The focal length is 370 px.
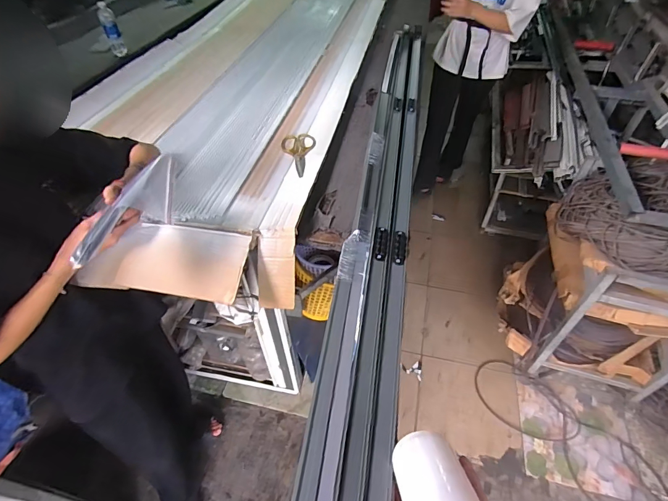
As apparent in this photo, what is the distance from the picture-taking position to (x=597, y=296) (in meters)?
1.16

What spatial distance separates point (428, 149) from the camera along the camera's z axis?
87.99 inches

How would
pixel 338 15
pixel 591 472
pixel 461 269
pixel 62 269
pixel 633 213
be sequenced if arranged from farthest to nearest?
pixel 461 269, pixel 338 15, pixel 591 472, pixel 633 213, pixel 62 269

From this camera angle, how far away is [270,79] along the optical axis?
1.33 meters

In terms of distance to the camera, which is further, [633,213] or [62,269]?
[633,213]

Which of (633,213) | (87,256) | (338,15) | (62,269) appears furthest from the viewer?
(338,15)

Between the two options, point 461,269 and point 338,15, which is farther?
point 461,269

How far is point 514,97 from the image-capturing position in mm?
2046

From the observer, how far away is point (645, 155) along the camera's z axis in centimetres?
142.0

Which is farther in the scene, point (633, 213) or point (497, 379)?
point (497, 379)

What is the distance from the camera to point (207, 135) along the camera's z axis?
1.03 metres

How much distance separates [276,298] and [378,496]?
1.449 feet

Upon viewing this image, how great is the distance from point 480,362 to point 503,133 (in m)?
1.14

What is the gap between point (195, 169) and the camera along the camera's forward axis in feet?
2.92

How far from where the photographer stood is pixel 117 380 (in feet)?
2.87

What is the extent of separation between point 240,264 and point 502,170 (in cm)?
158.0

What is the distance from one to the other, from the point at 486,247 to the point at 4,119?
2.14 metres

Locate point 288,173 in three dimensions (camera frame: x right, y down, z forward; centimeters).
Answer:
(-11.1, -18.6, 89.5)

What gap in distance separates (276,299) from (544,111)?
1717mm

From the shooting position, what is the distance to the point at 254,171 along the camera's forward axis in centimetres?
91.1

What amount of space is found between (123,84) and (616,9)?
2.30 meters

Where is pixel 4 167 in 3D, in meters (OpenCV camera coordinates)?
(-0.566, -0.142, 0.639)

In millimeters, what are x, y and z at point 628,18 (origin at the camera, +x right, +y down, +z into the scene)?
(1414, -1112, 1785)
